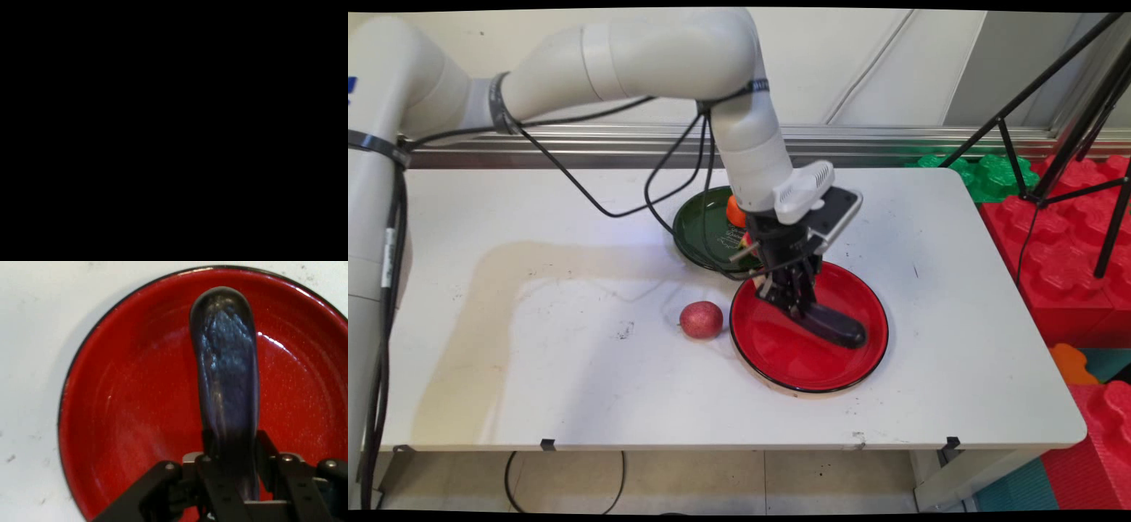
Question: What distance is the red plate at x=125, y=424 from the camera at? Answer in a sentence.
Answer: The depth of the red plate at x=125, y=424 is 28.4 centimetres.

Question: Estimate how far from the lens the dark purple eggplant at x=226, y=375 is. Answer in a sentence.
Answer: The z-distance from the camera to the dark purple eggplant at x=226, y=375 is 17.4 centimetres.

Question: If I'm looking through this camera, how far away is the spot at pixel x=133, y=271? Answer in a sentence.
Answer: The spot at pixel x=133, y=271 lies at roughly 28.9 centimetres from the camera.

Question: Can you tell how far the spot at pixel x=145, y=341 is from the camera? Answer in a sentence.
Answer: From the lens, the spot at pixel x=145, y=341 is about 27.7 centimetres away.

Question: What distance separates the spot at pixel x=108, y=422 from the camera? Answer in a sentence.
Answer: In camera coordinates, the spot at pixel x=108, y=422 has a depth of 28.3 centimetres.

